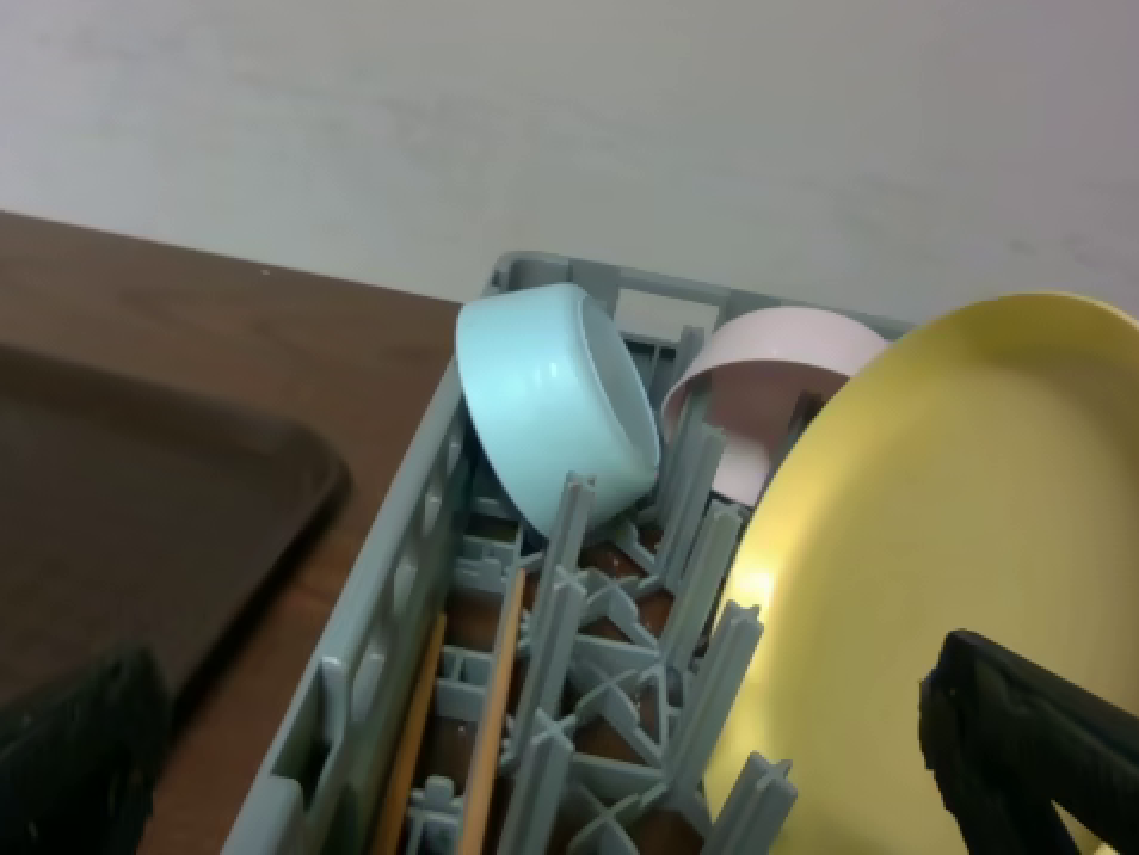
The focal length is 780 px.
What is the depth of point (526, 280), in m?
0.43
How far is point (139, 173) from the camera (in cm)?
58.9
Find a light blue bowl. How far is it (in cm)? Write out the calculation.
Location: (557, 404)
Endpoints: (510, 294), (606, 518)
Span in the image = sqrt((606 - 510)^2 + (518 - 294)^2) = 244 px
Real span ≈ 10.2 cm
Distance = focal length * real span / span in the image = 780 * 10.2 / 244 = 32.6 cm
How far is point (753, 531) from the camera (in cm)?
29.8
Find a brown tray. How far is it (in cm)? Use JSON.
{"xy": [44, 509], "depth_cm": 34.2}
